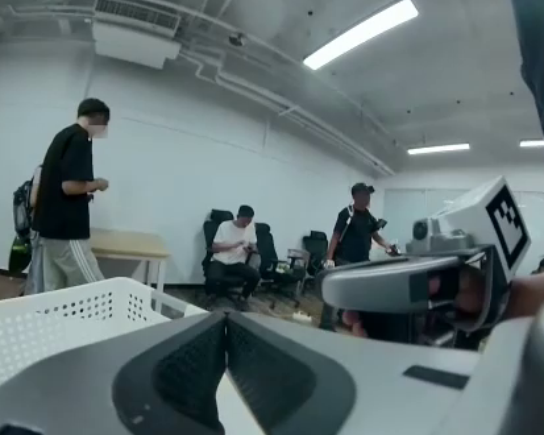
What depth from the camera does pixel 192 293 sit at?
2.434 m

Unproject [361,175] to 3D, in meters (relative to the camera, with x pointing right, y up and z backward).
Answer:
(2.308, 1.036, -5.066)

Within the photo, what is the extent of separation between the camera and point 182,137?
232.5 centimetres

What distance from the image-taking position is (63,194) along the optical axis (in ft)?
2.228

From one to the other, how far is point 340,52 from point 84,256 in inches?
106.69

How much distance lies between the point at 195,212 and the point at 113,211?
1059mm

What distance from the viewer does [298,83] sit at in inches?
117.62

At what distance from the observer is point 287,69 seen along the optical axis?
8.763ft

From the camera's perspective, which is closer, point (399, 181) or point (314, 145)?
point (314, 145)

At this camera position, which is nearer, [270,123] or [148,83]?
[148,83]

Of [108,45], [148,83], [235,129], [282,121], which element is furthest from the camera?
[282,121]

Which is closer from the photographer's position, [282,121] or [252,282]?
[252,282]

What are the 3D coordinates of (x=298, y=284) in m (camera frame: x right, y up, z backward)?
(0.469, -1.118, -3.353)

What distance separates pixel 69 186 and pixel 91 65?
2.258 metres

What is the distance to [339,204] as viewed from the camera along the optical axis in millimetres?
4495

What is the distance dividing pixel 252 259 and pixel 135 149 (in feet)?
6.863

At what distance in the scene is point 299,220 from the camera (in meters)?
3.750

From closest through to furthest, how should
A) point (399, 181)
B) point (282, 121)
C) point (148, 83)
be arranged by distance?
point (148, 83), point (282, 121), point (399, 181)

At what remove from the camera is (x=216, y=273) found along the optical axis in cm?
208.3

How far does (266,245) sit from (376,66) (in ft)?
11.083

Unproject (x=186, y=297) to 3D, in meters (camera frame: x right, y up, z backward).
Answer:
(-1.057, -1.043, -2.282)

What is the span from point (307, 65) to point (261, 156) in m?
1.501

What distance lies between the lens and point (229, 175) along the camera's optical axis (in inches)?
110.36
